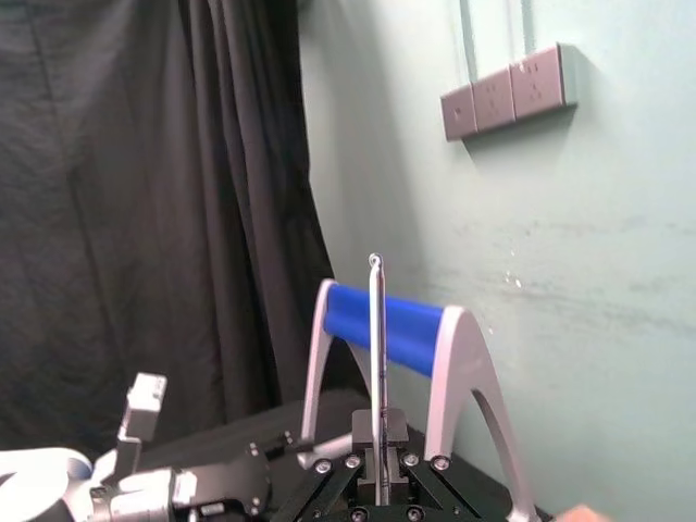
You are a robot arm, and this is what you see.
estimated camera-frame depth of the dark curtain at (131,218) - 119.8 cm.
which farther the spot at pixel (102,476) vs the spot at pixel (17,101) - The spot at pixel (17,101).
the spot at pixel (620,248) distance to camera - 62.6 cm.
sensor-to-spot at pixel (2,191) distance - 114.5 cm.
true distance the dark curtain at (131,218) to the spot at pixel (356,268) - 67.6 cm.
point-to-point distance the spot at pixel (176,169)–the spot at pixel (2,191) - 46.1 cm.
